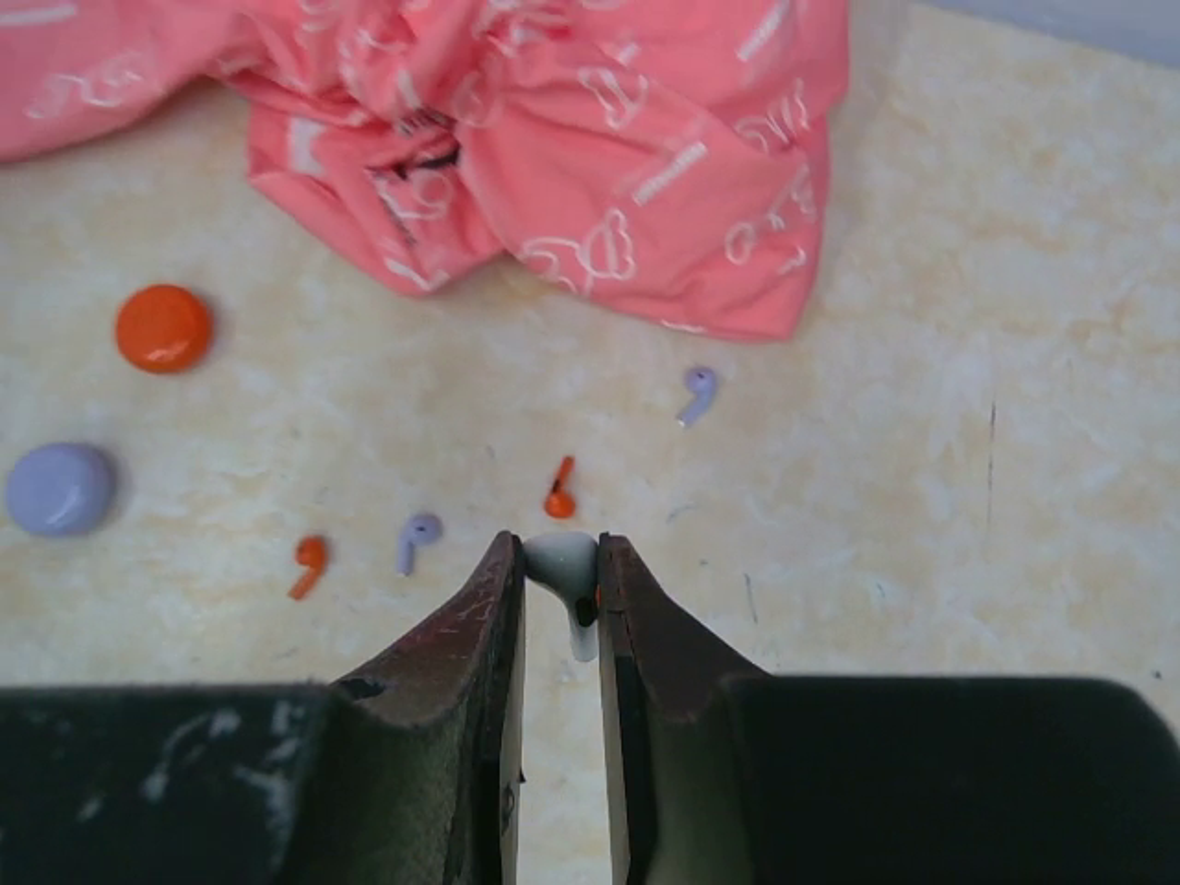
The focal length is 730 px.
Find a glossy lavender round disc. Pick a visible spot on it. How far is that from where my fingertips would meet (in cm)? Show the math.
Where the fingertips would meet: at (571, 546), depth ≈ 14.9 cm
Glossy lavender round disc: at (59, 493), depth ≈ 35.8 cm
Forward = object depth - fingertip depth = 35.8 - 14.9 = 20.9 cm
Right of the fingertips ≈ -26.2 cm
Down from the fingertips ≈ 0.2 cm
Straight-line distance = √(forward² + right² + down²) = √(20.9² + (-26.2)² + 0.2²) = 33.5 cm
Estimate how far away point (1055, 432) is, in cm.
37.9
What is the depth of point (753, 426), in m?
0.382
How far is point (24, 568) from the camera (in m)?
0.373
